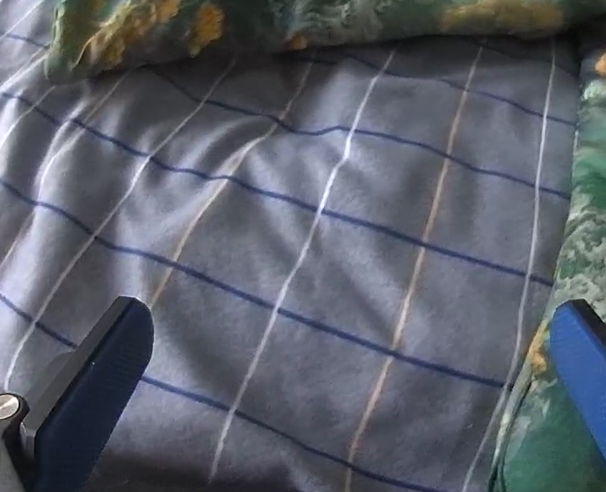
Has the spot at pixel (131, 443) got more than 8 cm of space between it and the camera? Return a boolean.

True

camera to the spot at pixel (106, 51) distance pls

The depth is 24.1 cm.

Which of these is closer to the viewer: the spot at pixel (119, 26) or the spot at pixel (263, 307)?

That would be the spot at pixel (263, 307).

In terms of depth, which comes first from the camera: the spot at pixel (422, 306) or the spot at pixel (113, 56)?

The closer one is the spot at pixel (422, 306).

Depth to the spot at pixel (39, 305), please.

It's roughly 19.5 cm from the lens.

